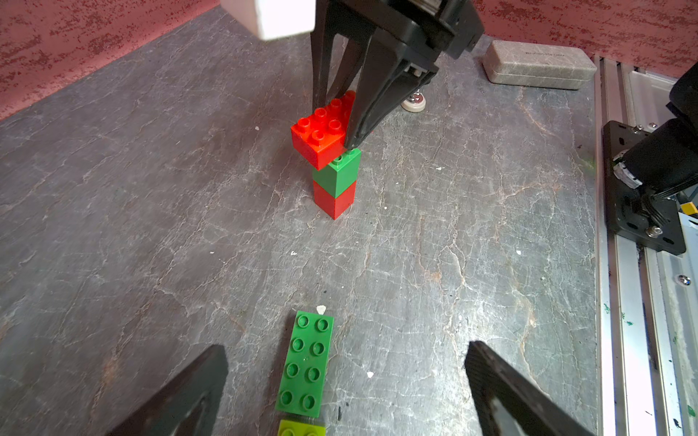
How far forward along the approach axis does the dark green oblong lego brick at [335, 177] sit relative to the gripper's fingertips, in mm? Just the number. 143
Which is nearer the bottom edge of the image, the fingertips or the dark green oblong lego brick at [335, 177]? the fingertips
